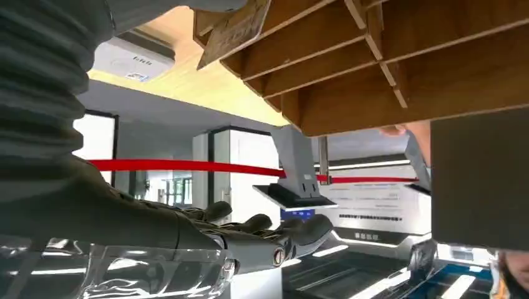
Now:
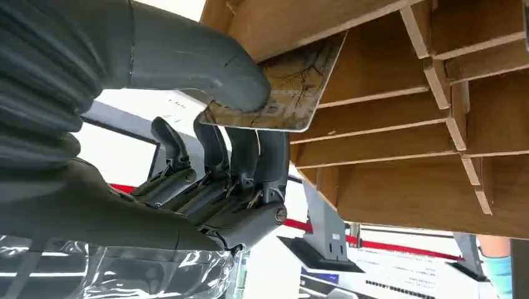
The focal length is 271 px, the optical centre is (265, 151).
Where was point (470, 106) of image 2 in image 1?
[384, 25]
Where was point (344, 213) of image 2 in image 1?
[306, 131]
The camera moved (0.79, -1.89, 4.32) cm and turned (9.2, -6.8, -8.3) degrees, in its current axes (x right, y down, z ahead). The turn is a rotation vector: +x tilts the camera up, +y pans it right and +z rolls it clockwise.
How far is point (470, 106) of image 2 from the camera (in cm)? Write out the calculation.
Match in image 1: (384, 25)
Lens distortion: small
Without the rotation = (384, 25) rotated by (-9.2, 6.8, 8.3) degrees = (431, 89)
Parallax in x = 431 - 470 = -39 px
Pixels from centre = 431 - 265 = 166 px
Depth = (focal length * move right - pixels from centre * move ahead) / parallax = (271 * 0.79 - 166 * 4.32) / (-39) = (214.09 - 717.12) / (-39) = -503.03 / (-39) = 12.9 cm
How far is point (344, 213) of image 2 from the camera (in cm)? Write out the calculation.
Match in image 1: (306, 131)
Lens distortion: small
Without the rotation = (306, 131) rotated by (-9.2, 6.8, 8.3) degrees = (339, 183)
Parallax in y = 183 - 213 = -30 px
Pixels from centre = 183 - 151 = 32 px
Depth = (focal length * move down - pixels from centre * move ahead) / parallax = (271 * (-1.89) - 32 * 4.32) / (-30) = (-512.19 - 138.24) / (-30) = -650.43 / (-30) = 21.7 cm
